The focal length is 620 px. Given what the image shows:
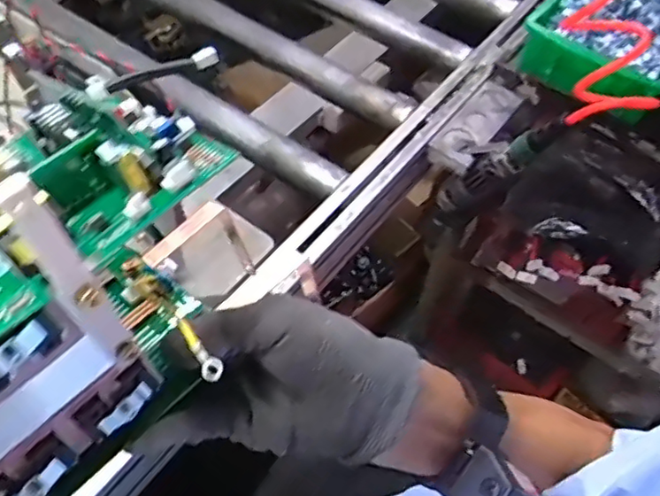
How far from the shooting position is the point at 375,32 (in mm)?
958

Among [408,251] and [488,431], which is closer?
[488,431]

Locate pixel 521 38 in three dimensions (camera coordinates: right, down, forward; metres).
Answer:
(0.269, -0.294, 0.866)

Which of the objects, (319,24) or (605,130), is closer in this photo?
(605,130)

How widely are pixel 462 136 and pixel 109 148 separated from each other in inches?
23.07

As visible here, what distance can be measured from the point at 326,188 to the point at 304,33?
45.1 centimetres

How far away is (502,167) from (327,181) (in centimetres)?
20.5

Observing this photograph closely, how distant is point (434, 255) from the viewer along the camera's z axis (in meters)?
1.183

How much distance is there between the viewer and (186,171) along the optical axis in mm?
255

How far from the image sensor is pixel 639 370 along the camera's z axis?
0.966m

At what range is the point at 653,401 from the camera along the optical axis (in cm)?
117.4

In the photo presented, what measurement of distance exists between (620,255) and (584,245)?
0.053 meters

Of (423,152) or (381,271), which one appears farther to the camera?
(381,271)

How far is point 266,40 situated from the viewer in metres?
0.881

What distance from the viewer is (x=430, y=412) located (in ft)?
1.134

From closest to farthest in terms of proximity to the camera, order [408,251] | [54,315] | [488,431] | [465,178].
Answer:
[54,315] < [488,431] < [465,178] < [408,251]

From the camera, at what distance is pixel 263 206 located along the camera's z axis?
132.5 cm

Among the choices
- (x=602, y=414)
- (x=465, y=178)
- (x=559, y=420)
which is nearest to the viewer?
(x=559, y=420)

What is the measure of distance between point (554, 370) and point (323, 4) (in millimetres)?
836

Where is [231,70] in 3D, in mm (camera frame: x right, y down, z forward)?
(-237, -426, 1481)

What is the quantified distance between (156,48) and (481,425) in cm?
199.5

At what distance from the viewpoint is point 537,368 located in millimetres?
1274

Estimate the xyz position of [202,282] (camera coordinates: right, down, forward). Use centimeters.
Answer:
(-14.3, 3.9, 69.1)
